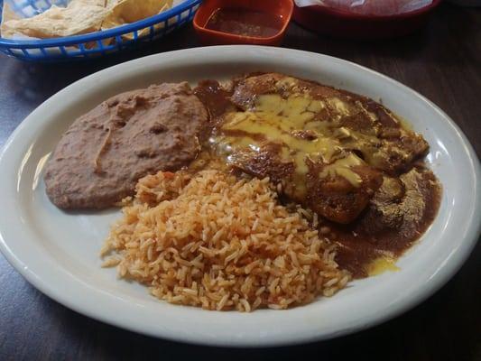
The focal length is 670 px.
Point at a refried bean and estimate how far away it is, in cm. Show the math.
Pixel: (124, 145)
Edges: (48, 190), (199, 102)
Size in the image = √((199 − 48)² + (190 − 102)²) = 175 px
Physical size ≈ 11.3 cm
Depth = focal length × physical size ÷ size in the image = 670 × 11.3 ÷ 175 = 43.3 cm
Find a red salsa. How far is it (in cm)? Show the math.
Pixel: (245, 23)
Edges: (208, 19), (282, 25)
Size in the image = √((282 − 208)² + (25 − 19)²) = 74 px
Physical size ≈ 6.0 cm
Depth = focal length × physical size ÷ size in the image = 670 × 6.0 ÷ 74 = 54.3 cm
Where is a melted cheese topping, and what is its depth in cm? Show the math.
Pixel: (298, 134)
Edges: (226, 119), (374, 148)
Size in the image = √((374 − 226)² + (148 − 119)²) = 151 px
Physical size ≈ 9.6 cm
Depth = focal length × physical size ÷ size in the image = 670 × 9.6 ÷ 151 = 42.6 cm
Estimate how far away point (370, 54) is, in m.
0.55
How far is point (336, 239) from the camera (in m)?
0.39
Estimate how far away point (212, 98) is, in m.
0.48
